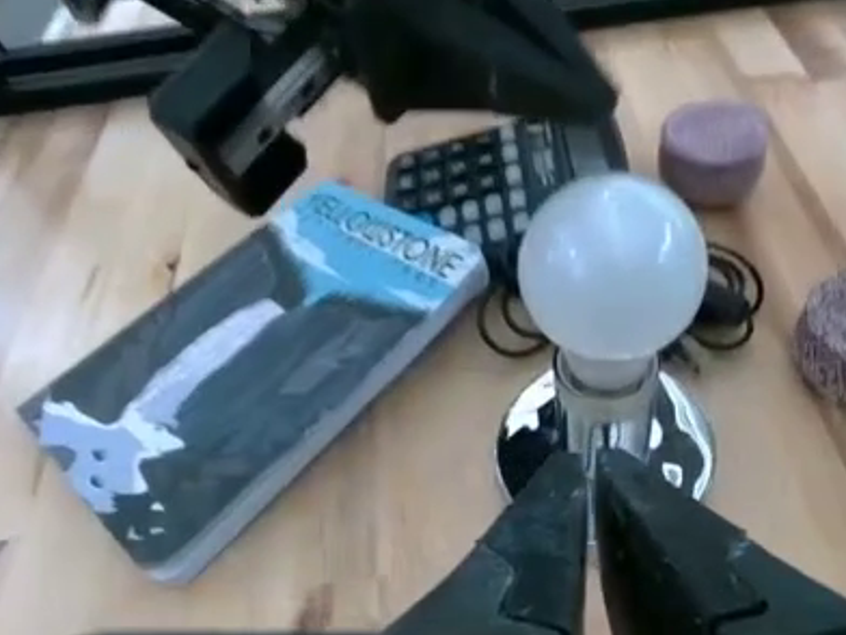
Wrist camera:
Q: Suppose this picture is shown in an ordinary, unmirrored preview. Does the calculator at x=471, y=182 appear on the right or left side of the lightbulb at x=616, y=253?
A: left
Q: Is it untrue that the lightbulb at x=616, y=253 is not left of the calculator at x=471, y=182?
A: no
Q: Dragging both straight at the camera, does the lightbulb at x=616, y=253 reach it before the calculator at x=471, y=182?
A: yes
